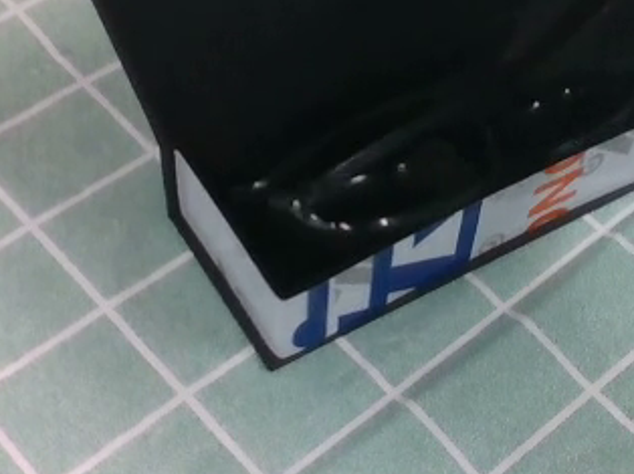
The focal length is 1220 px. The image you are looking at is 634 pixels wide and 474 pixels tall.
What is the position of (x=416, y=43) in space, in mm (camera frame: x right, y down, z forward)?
(30, -59, 370)

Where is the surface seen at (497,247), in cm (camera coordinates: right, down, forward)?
(5.8, 0.3, 38.7)

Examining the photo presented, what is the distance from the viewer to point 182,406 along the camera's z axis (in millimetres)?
357

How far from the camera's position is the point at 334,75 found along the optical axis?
0.360m

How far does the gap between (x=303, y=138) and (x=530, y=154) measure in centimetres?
6.9

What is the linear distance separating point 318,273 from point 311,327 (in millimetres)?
24

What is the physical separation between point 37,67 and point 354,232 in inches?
5.77

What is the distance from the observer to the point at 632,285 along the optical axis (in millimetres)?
386

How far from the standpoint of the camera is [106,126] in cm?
41.7

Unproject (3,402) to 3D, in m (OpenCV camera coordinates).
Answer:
(-0.090, 0.048, 0.356)

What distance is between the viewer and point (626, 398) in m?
0.363

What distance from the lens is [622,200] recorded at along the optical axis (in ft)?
1.331

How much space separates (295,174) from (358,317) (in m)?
0.049

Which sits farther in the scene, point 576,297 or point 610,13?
point 576,297

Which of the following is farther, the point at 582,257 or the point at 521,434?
the point at 582,257

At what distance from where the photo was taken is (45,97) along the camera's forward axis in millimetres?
423

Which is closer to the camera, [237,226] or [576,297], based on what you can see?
[237,226]

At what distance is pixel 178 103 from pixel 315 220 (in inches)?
1.97

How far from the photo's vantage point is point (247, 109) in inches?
13.76

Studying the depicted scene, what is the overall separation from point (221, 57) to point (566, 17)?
0.322ft

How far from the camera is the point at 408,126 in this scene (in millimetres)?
364
